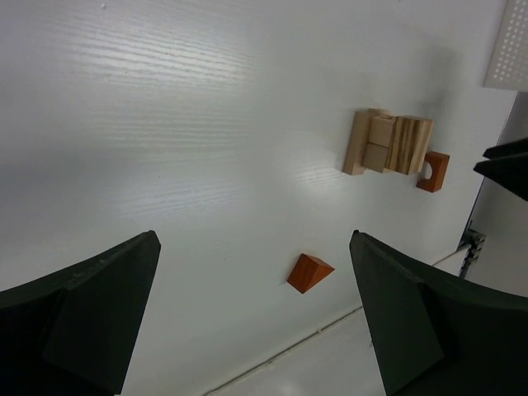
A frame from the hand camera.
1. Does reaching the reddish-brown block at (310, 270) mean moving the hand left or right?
Right.
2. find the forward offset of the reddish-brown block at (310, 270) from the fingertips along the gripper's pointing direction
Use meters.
Roughly 0.104 meters.
